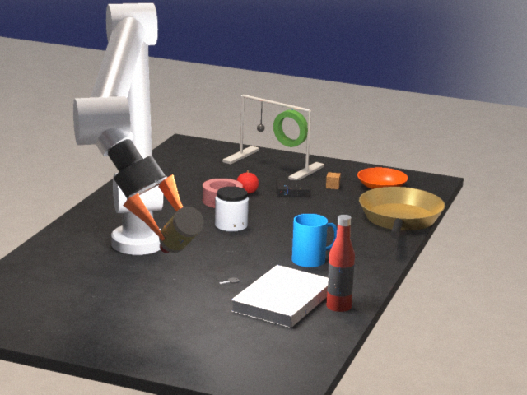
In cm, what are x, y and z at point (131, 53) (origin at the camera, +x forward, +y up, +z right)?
(305.0, 34.5, -31.5)

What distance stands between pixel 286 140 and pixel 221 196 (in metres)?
0.515

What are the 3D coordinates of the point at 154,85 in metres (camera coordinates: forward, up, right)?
(7.903, 0.695, -0.675)

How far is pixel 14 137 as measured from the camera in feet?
22.677

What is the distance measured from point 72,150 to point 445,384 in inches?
113.52

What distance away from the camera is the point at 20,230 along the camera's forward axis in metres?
5.733

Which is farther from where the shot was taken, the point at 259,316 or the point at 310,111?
the point at 310,111

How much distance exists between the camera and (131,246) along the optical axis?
129.09 inches

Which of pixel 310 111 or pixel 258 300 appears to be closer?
pixel 258 300

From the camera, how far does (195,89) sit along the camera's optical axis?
7.852 m

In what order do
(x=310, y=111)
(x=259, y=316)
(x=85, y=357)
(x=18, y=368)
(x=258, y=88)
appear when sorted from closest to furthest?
(x=85, y=357) < (x=259, y=316) < (x=310, y=111) < (x=18, y=368) < (x=258, y=88)

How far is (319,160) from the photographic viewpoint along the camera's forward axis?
400.6cm

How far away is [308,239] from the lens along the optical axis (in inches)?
127.31

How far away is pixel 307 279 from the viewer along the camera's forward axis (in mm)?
3120

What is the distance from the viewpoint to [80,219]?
3501mm

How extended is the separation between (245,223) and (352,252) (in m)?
0.541

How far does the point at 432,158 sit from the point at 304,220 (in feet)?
11.888
